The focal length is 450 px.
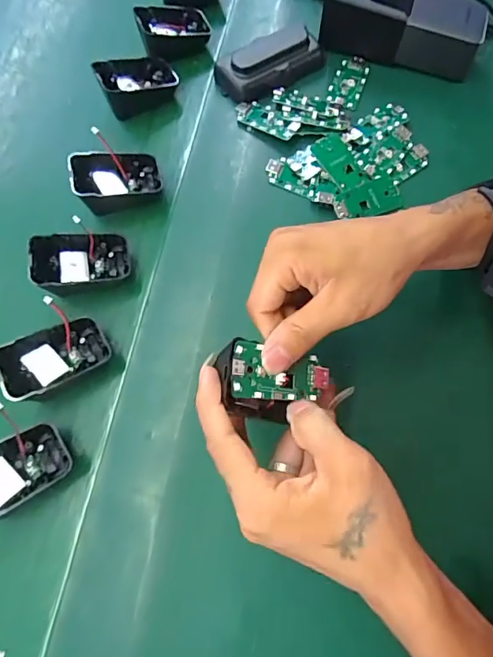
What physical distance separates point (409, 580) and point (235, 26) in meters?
0.503

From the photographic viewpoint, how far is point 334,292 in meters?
0.251

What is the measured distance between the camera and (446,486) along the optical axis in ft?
1.067

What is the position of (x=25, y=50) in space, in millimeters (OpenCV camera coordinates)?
(-223, -293, 490)

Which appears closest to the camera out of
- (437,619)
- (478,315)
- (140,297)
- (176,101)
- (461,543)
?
(437,619)

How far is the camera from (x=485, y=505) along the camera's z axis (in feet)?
1.022

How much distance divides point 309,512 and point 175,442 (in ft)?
0.458

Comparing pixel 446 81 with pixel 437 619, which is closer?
pixel 437 619

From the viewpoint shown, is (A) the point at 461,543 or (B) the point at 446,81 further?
(B) the point at 446,81

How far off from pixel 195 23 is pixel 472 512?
0.524 meters

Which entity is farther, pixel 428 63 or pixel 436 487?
pixel 428 63

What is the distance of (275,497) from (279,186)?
0.888ft

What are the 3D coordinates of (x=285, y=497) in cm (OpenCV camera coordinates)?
(2.2, 8.3, 22.9)

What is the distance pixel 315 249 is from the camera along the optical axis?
9.77 inches

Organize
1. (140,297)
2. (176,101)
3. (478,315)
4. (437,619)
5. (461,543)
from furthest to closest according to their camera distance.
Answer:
(176,101)
(140,297)
(478,315)
(461,543)
(437,619)

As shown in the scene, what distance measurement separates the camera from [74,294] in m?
0.396

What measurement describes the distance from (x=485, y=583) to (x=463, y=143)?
36.9cm

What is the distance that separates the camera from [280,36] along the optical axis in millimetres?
426

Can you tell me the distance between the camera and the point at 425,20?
38.3 centimetres

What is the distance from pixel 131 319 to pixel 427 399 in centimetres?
25.1

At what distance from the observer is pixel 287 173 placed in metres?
0.396

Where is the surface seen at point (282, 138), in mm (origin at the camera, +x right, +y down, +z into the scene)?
(37, -177, 403)

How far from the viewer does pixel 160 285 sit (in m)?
0.375
